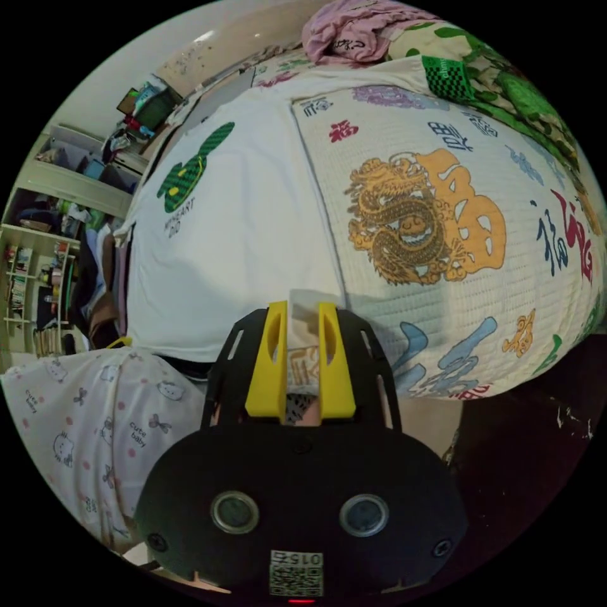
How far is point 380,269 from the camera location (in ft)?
0.769

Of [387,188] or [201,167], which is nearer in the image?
[387,188]

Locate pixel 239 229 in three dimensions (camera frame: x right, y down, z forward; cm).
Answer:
(-11.6, -14.6, 28.8)

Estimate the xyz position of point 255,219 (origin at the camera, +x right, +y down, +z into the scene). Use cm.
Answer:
(-8.5, -15.9, 28.1)

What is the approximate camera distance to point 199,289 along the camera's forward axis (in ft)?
1.032

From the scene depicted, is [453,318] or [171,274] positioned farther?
[171,274]

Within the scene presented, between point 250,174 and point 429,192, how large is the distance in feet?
1.069

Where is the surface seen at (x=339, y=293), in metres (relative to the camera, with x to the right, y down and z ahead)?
(0.049, -0.025, 0.251)

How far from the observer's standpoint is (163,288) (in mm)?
364

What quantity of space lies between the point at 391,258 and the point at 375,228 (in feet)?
0.163

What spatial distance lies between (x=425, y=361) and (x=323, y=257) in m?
0.214

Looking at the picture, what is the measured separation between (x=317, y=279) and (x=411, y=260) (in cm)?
13.9

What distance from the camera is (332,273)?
0.256 meters

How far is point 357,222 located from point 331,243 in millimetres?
51

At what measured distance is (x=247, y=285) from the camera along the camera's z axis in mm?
280

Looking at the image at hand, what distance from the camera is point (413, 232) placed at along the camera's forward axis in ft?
0.691

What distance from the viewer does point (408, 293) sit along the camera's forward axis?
8.63 inches

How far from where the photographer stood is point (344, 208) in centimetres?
25.0

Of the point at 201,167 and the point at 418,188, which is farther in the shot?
the point at 201,167

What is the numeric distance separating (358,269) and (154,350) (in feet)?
1.759

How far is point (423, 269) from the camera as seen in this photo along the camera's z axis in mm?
209
